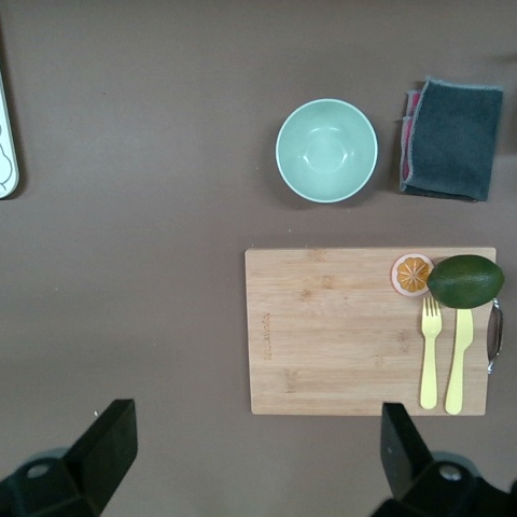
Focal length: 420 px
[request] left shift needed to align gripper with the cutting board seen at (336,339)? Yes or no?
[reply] No.
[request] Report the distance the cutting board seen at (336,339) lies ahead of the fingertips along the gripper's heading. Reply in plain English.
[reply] That'd be 40.0 centimetres.
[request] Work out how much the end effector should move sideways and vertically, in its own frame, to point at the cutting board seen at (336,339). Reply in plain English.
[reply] The gripper should go 7.8 centimetres to the right and 9.6 centimetres down.
